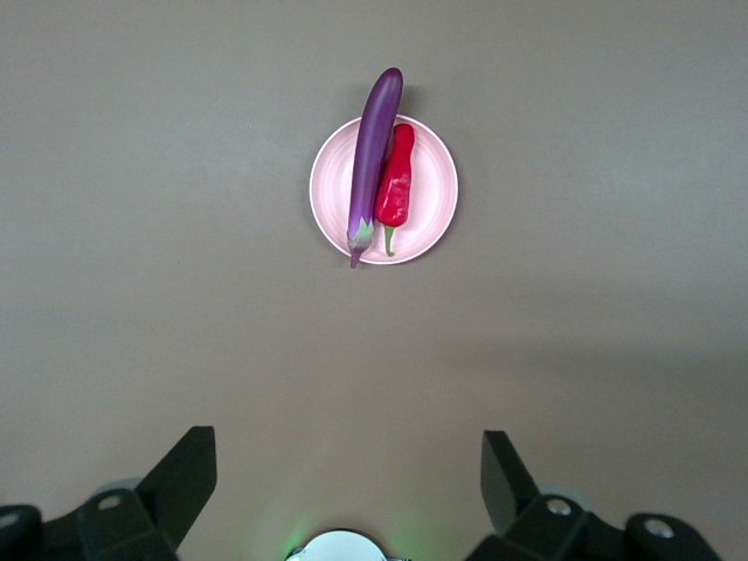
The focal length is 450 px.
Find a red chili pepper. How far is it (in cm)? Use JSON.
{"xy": [393, 198], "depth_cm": 57.4}
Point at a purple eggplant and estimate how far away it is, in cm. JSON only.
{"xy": [380, 111], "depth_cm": 55.0}
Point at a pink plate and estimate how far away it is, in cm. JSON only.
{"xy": [435, 174], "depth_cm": 61.1}
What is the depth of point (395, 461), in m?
0.694
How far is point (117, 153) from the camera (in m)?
0.642
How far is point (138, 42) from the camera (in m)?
0.615
